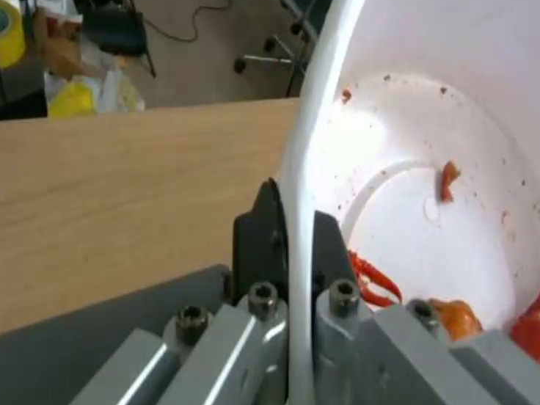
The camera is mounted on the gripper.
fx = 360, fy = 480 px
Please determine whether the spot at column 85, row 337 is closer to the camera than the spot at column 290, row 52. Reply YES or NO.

YES

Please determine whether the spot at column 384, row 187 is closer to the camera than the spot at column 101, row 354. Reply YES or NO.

YES

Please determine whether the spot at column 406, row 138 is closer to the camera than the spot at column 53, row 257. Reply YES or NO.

YES

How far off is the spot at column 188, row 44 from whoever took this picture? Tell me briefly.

Its depth is about 217.2cm.

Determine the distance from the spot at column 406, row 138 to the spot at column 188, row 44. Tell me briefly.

About 216.1cm.

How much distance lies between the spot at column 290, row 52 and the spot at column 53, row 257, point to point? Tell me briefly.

Straight line: 213.5cm.

